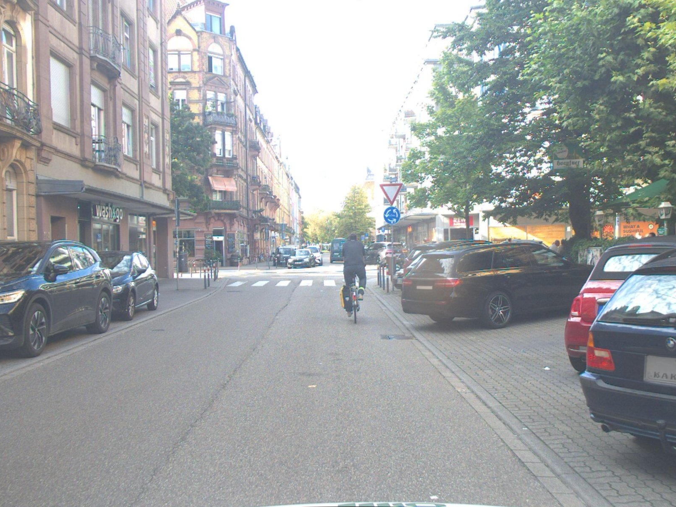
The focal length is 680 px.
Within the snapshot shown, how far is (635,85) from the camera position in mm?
16030

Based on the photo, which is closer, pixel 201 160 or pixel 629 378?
pixel 629 378

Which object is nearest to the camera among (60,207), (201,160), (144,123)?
(60,207)

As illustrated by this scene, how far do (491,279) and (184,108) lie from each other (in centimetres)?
4431

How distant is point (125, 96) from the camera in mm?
27864

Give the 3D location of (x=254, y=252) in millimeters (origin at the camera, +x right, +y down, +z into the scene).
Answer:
(-8956, -58, 73194)

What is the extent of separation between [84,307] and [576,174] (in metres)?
15.6

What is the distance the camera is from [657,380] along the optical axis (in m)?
4.35

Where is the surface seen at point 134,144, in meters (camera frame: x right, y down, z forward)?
(-8.71, -4.47, 29.48)

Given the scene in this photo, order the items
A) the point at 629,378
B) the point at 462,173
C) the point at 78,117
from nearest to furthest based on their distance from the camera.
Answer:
1. the point at 629,378
2. the point at 78,117
3. the point at 462,173

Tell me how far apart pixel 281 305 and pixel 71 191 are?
675 centimetres

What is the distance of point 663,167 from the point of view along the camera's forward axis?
16720mm

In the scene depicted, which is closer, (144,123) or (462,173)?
(462,173)

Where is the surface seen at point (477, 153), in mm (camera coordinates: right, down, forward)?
(4553, -3131, 22168)

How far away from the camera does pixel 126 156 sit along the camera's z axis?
1088 inches

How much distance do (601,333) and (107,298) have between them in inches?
395

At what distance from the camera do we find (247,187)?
6936 centimetres

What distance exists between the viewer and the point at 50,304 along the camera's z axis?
10.1 meters

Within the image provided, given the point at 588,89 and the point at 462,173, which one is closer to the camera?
the point at 588,89

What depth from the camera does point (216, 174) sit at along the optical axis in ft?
189

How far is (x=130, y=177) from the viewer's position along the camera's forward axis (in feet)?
91.7

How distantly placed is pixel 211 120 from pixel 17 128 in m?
38.6

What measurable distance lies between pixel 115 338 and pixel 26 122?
879cm
